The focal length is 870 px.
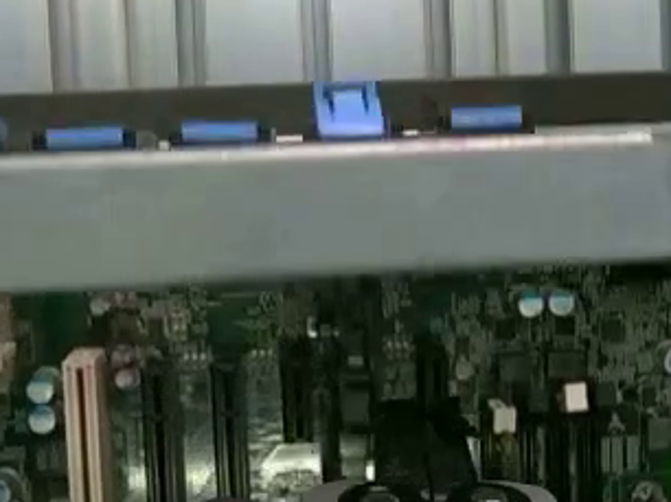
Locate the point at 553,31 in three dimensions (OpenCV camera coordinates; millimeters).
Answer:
(72, -72, 276)

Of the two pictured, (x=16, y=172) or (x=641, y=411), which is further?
(x=641, y=411)

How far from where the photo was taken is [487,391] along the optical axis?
269 mm

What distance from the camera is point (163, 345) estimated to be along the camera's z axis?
0.27 metres

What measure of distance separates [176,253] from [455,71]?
18.4 centimetres

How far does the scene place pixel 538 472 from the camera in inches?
10.62

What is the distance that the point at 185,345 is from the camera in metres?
0.27

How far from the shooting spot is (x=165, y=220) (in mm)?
110

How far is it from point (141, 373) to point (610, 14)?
0.615ft

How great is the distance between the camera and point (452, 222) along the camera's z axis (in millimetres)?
111

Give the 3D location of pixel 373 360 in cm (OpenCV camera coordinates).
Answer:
(1.2, 3.3, 26.8)

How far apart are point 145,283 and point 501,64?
19.4 centimetres

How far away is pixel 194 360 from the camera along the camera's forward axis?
26.6 cm

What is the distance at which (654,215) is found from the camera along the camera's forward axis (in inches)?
4.43

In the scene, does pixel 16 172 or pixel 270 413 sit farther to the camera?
pixel 270 413

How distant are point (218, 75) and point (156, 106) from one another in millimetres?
24

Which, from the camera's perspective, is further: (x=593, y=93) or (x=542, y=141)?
(x=593, y=93)

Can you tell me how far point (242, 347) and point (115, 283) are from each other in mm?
157

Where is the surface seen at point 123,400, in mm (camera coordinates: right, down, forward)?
(-63, 44, 266)

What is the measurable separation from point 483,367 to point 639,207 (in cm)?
16.2

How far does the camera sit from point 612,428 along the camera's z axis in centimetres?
27.4
